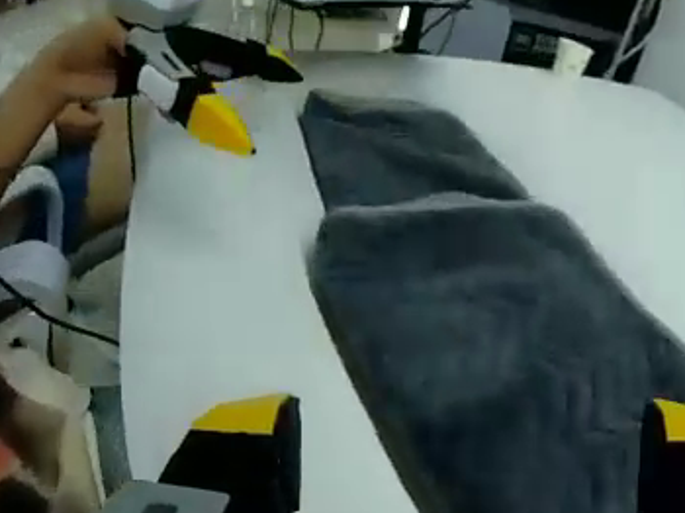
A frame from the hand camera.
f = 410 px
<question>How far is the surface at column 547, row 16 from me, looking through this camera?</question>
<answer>1838 mm.</answer>
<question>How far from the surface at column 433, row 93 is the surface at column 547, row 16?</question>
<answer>1980 mm.</answer>
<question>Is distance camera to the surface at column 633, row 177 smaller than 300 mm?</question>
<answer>No.</answer>
